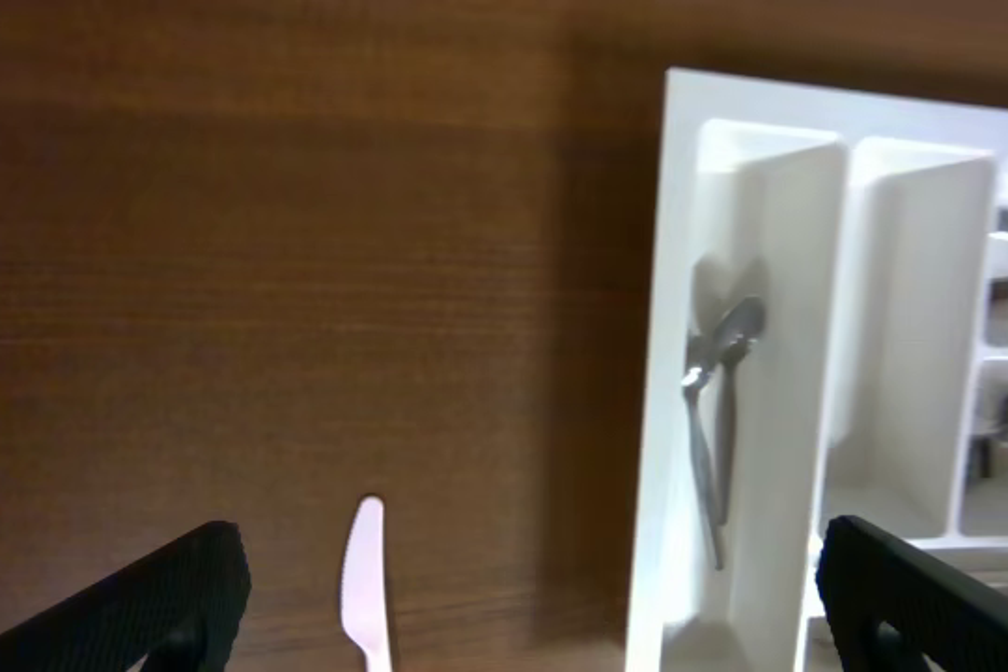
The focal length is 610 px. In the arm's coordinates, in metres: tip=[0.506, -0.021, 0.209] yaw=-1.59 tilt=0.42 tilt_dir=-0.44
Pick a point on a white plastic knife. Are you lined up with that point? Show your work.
White plastic knife: pixel (363, 572)
Spot straight below the gripper: (460, 369)
Error right in the image ≈ -0.049 m
Error up in the image ≈ -0.105 m
Image right, in the arm's axes = (cos(yaw), sin(yaw)) = (cos(-1.59), sin(-1.59)) = (-0.019, -1.000)
Image up, in the arm's axes = (-sin(yaw), cos(yaw)) = (1.000, -0.019)
Move = error right · image right + error up · image up = -0.049 · (-0.019, -1.000) + (-0.105) · (1.000, -0.019) = (-0.104, 0.051) m
Goal = tip + move = (0.506, -0.021) + (-0.104, 0.051) = (0.402, 0.030) m
Length of the move = √((-0.104)² + 0.051²) = 0.116 m
Lined up (within 0.02 m)? 0.116 ≥ 0.02, so no
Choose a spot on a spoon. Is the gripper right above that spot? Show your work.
Spoon: pixel (742, 325)
Spot straight below the gripper: (460, 369)
Error right in the image ≈ 0.146 m
Error up in the image ≈ 0.024 m
Image right, in the arm's axes = (cos(yaw), sin(yaw)) = (cos(-1.59), sin(-1.59)) = (-0.019, -1.000)
Image up, in the arm's axes = (-sin(yaw), cos(yaw)) = (1.000, -0.019)
Move = error right · image right + error up · image up = 0.146 · (-0.019, -1.000) + 0.024 · (1.000, -0.019) = (0.021, -0.146) m
Goal = tip + move = (0.506, -0.021) + (0.021, -0.146) = (0.527, -0.167) m
Length of the move = √(0.021² + (-0.146)²) = 0.148 m
Lined up (within 0.02 m)? 0.148 ≥ 0.02, so no
